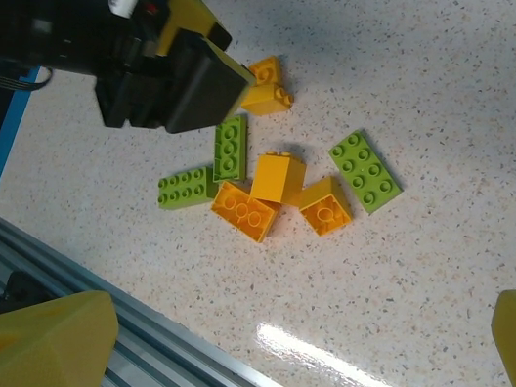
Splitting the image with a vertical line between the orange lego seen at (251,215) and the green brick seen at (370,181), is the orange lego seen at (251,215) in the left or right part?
left
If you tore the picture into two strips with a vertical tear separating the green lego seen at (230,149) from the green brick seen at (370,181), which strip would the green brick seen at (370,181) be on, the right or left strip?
right
